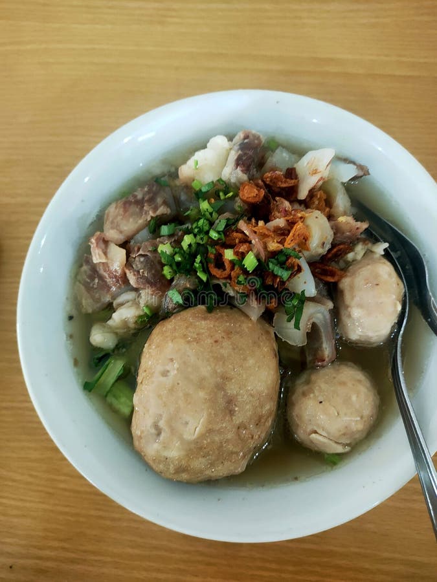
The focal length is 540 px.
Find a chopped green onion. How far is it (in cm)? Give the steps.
Pixel: (106, 376)
Endpoints: (91, 391), (123, 357)
Size in pixels = √((123 - 91)² + (391 - 357)²) = 47 px
Actual size ≈ 1.8 cm
Distance = focal length · actual size / size in pixels = 540 · 1.8 / 47 = 20.7 cm
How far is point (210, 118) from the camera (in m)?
0.213
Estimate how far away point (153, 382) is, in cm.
18.1
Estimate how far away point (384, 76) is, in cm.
24.2
